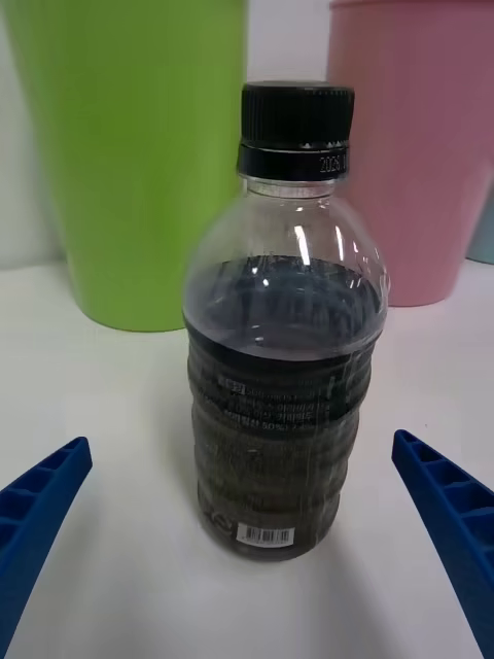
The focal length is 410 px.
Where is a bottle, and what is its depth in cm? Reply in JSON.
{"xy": [283, 316], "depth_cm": 11.1}
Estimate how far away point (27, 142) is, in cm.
36.7
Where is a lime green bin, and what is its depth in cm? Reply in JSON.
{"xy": [136, 134], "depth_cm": 24.5}
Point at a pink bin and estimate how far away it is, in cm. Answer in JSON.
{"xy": [422, 166], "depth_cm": 29.8}
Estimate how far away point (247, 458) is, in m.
0.14
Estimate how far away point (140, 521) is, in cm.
19.4
